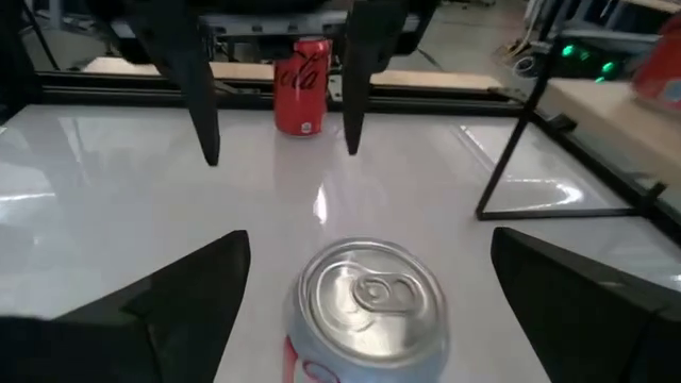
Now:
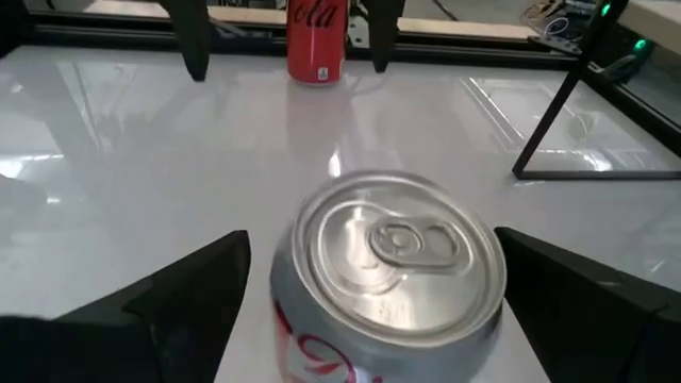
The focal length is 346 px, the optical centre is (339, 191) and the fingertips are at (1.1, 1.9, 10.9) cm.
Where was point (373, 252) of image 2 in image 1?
[355, 301]
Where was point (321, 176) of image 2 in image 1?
[307, 214]
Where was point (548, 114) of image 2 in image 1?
[500, 162]
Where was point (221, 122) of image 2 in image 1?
[214, 169]
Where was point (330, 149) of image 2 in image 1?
[315, 193]
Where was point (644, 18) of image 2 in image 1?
[560, 98]
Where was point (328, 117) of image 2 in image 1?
[312, 164]
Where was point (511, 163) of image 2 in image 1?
[475, 203]
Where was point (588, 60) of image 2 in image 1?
[533, 109]
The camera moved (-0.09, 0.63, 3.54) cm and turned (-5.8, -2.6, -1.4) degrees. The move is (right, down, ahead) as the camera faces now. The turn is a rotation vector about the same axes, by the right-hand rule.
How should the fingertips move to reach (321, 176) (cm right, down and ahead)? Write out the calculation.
In image 1: (307, 214)
Lens distortion: small
Without the rotation = (307, 214) rotated by (5.8, 2.6, 1.4) degrees = (323, 178)
Shift in x = 323 − 321 = 2 px, too small to triangulate
Depth ≈ 28.5 cm
Right of the camera = (x − centre x) × depth ÷ focal length = (321 − 339) × 28.5 ÷ 346 = -1.5 cm
Down from the camera = (y − centre y) × depth ÷ focal length = (176 − 191) × 28.5 ÷ 346 = -1.2 cm
Offset = (right, down, depth) − fingertips = (-1.5, -1.2, 28.5) − (1.1, 1.9, 10.9) = (-2.6, -3.1, 17.6) cm
Would the fingertips close on that exact spot? no
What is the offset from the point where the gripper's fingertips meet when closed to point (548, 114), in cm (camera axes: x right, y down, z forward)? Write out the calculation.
In image 1: (500, 162)
Lens distortion: small
Without the rotation = (500, 162) rotated by (5.8, 2.6, 1.4) degrees = (523, 130)
Shift in x = 523 − 548 = -25 px
Pixels from centre = 523 − 339 = 184 px
Depth = (focal length × move right − pixels from centre × move ahead) ÷ shift = (346 × (-0.09) − 184 × 3.54) ÷ (-25) = (-31.14 − 651.36) ÷ (-25) = -682.5 ÷ (-25) = 27.3 cm
Right of the camera ≈ 16.7 cm
Down from the camera ≈ -6.2 cm
Offset = (right, down, depth) − fingertips = (16.7, -6.2, 27.3) − (1.1, 1.9, 10.9) = (15.6, -8.1, 16.4) cm
Would the fingertips close on that exact spot? no
